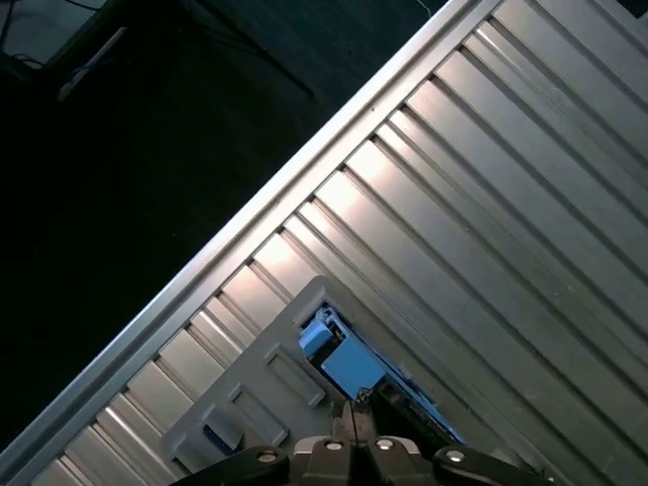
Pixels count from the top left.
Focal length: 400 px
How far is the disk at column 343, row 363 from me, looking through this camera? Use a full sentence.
The disk at column 343, row 363 sits 0.199 metres from the camera.

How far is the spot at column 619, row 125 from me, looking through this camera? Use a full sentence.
The spot at column 619, row 125 sits 0.366 metres from the camera.

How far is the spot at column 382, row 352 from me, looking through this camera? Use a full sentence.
The spot at column 382, row 352 sits 0.347 metres from the camera.

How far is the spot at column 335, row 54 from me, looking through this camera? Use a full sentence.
The spot at column 335, row 54 sits 1.159 metres from the camera.

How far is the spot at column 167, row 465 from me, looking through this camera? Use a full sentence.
The spot at column 167, row 465 sits 0.321 metres from the camera.

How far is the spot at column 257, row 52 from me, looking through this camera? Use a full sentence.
The spot at column 257, row 52 sits 1.165 metres from the camera.

